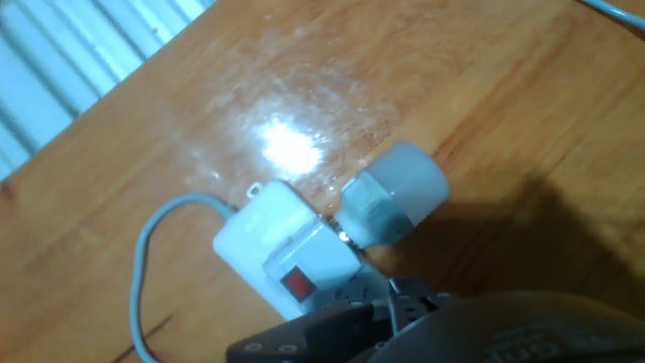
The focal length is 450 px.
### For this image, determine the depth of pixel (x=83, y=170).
Somewhere near 14.0 in.

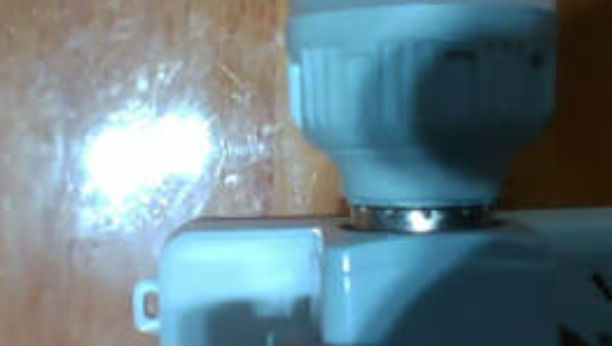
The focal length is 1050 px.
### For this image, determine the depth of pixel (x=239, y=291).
Somewhere near 9.8 in.

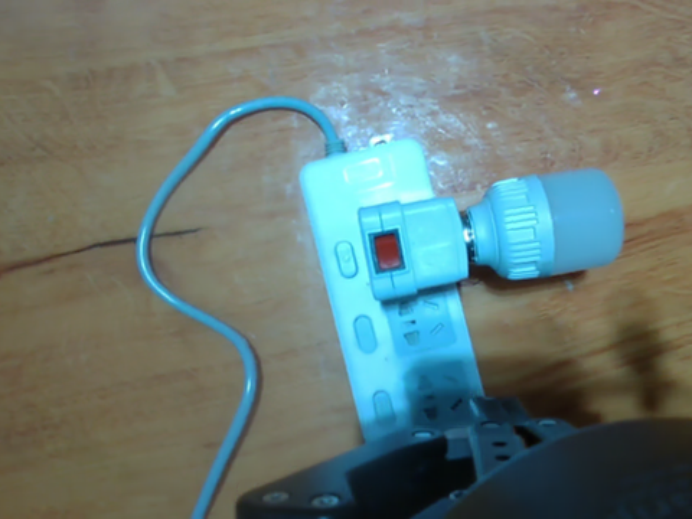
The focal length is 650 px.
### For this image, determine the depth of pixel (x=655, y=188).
Somewhere near 14.6 in.

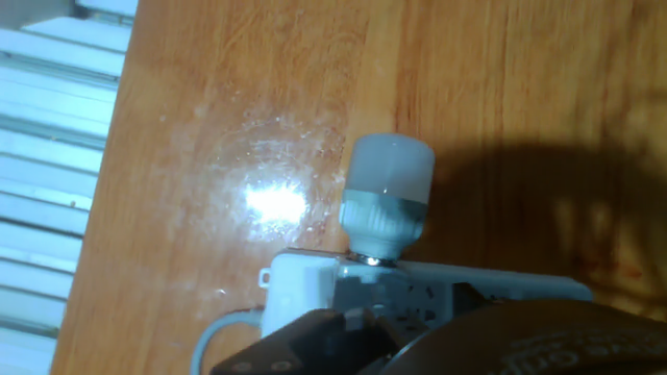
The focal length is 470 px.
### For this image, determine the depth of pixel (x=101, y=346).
Somewhere near 13.1 in.

